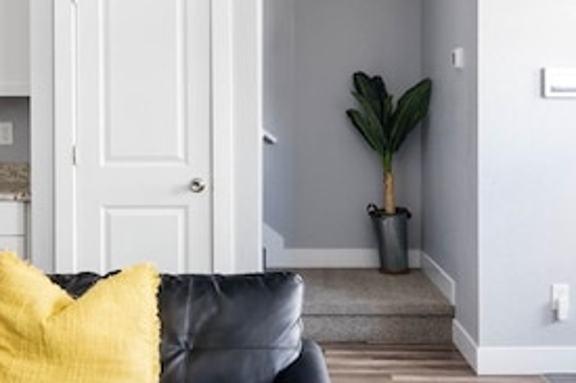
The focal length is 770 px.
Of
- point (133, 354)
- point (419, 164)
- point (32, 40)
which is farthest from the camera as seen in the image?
point (419, 164)

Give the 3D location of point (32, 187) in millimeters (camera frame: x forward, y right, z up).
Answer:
(3444, -1163, 22)

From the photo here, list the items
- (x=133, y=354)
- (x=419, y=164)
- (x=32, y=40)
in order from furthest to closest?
(x=419, y=164)
(x=32, y=40)
(x=133, y=354)

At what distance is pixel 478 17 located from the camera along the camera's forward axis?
3682mm

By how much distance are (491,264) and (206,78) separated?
1.63 metres

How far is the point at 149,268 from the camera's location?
2.02m

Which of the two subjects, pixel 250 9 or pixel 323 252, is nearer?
pixel 250 9

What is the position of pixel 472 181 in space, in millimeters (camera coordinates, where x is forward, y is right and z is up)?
(3883, 910, 60)

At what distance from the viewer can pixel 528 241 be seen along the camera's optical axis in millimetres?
3800

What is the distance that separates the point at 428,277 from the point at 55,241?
8.07ft

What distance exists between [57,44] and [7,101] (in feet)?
2.90

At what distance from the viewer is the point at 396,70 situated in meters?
5.23

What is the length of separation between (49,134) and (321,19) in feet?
7.87

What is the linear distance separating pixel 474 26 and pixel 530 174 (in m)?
0.77

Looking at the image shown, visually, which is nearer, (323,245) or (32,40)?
(32,40)

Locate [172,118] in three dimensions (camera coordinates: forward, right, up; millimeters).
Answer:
(3427, -521, 333)

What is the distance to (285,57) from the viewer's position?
5198mm

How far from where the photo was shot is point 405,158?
5271 millimetres

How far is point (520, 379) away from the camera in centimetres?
375

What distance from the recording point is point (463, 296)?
4.09 metres

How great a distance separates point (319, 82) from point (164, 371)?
3468 mm

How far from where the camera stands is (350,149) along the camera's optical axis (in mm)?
5276

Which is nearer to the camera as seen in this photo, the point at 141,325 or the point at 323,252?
the point at 141,325
